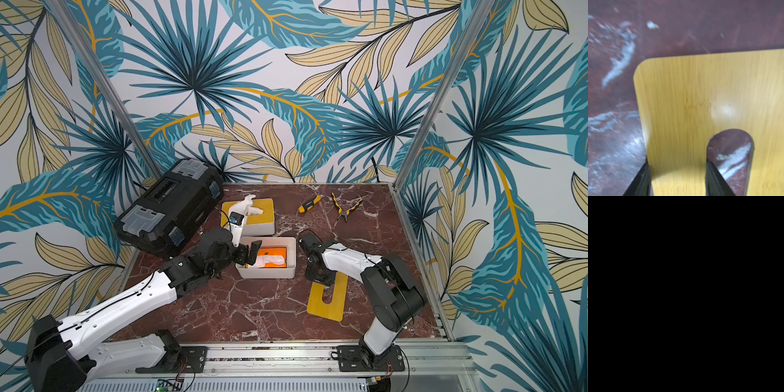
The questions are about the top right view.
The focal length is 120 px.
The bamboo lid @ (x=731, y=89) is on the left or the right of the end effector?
right
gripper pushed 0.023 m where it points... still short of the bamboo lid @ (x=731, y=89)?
no
